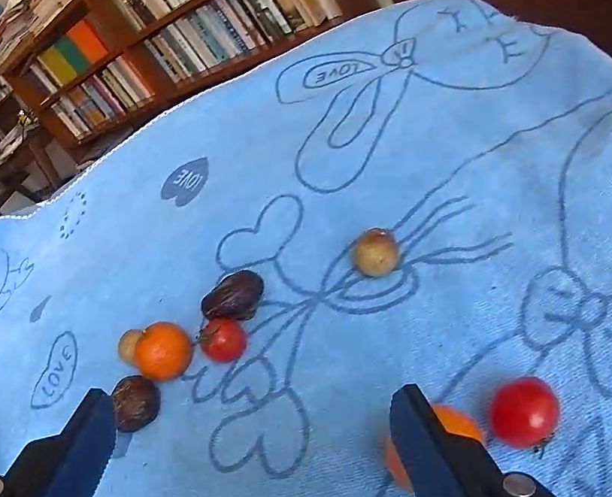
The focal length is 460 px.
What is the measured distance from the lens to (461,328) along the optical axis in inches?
8.49

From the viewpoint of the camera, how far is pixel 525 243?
227mm

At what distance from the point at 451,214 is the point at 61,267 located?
1.453ft

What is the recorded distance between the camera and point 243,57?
1.439 meters

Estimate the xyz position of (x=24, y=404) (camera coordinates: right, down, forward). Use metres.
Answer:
(-0.252, 0.141, 0.344)

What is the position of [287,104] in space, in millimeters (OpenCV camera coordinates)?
(-18, -154, 481)

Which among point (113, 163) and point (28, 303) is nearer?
point (28, 303)

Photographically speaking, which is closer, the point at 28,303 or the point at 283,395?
the point at 283,395

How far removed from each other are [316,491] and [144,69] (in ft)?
5.610

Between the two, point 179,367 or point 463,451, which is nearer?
point 463,451

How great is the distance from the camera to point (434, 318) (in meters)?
0.228

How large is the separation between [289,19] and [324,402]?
4.383 feet

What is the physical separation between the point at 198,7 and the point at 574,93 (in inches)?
54.88

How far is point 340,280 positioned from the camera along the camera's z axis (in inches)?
11.03

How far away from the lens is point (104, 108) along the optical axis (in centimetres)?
188.3

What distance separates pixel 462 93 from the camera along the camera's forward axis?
1.123ft

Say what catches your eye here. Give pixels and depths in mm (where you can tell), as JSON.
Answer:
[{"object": "mandarin", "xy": [465, 424]}, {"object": "tan round fruit", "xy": [128, 344], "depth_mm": 299}, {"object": "cherry tomato", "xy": [523, 412], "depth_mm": 154}, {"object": "lone tan fruit", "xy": [375, 253], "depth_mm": 257}]

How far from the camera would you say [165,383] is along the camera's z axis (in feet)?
0.945
